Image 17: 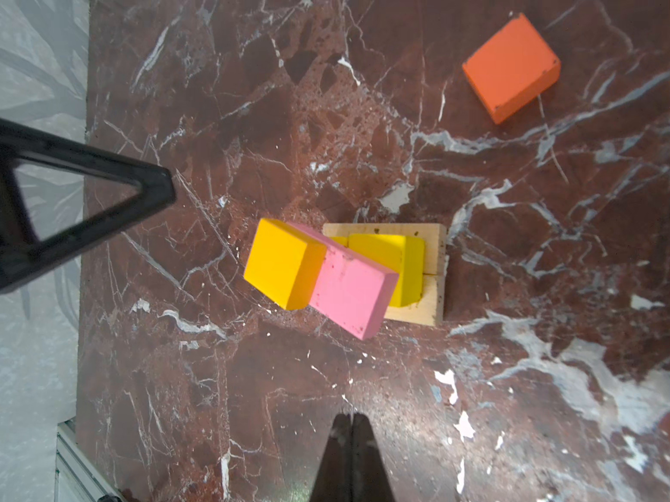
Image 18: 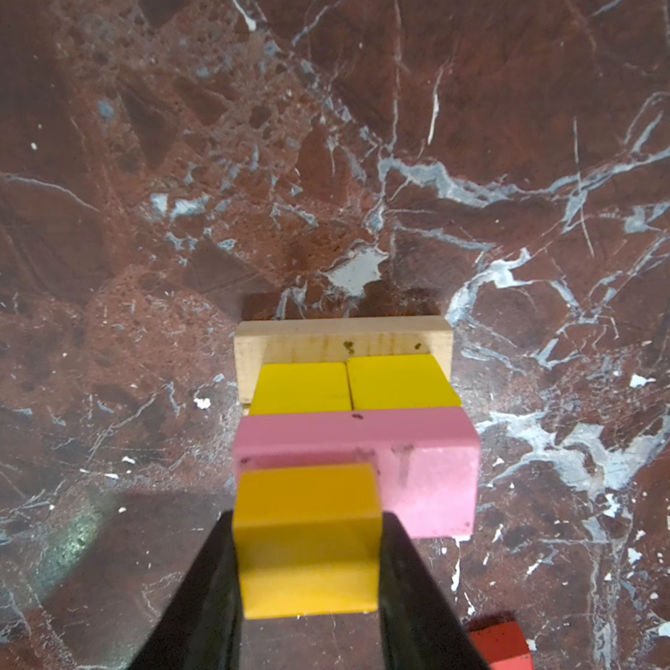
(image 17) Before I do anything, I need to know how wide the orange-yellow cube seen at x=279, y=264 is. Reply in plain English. It measures about 3.4 cm.
